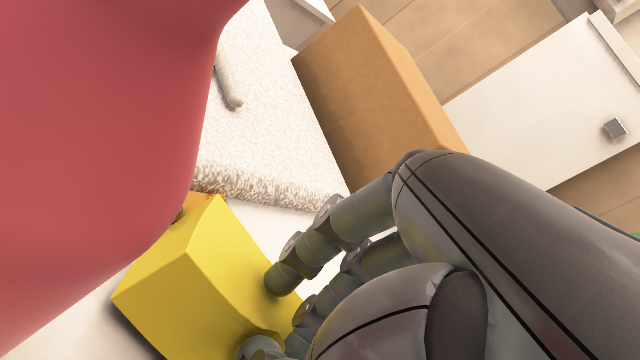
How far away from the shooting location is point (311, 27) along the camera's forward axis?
1.578m

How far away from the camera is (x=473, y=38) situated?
1.818 meters

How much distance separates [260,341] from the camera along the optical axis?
17.9 cm

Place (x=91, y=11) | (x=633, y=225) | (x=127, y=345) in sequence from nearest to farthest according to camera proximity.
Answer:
1. (x=91, y=11)
2. (x=127, y=345)
3. (x=633, y=225)

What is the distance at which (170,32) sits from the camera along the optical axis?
56 millimetres

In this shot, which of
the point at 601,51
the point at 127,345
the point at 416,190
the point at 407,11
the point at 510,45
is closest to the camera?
the point at 416,190

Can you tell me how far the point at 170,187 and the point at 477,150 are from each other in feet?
5.472

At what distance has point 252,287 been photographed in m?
0.210

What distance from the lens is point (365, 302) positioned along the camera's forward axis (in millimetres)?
96

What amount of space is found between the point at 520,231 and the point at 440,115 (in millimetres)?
417

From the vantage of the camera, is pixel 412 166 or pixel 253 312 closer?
pixel 412 166

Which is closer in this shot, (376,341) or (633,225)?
(376,341)

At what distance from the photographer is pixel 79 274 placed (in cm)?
6.5

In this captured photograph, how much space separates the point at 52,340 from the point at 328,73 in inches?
14.08

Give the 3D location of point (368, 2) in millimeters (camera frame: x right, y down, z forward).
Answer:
(214, -785, 2023)

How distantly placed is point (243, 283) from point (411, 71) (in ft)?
1.157

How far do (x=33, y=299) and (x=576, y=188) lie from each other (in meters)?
1.859

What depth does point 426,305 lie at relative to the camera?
86mm

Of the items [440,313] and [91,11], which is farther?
[440,313]

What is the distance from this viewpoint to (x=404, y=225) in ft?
0.399

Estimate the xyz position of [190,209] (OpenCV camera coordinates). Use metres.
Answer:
(-0.067, 0.015, 0.236)

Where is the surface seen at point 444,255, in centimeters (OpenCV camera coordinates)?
(2.7, 1.6, 9.8)

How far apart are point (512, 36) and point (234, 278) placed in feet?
6.024
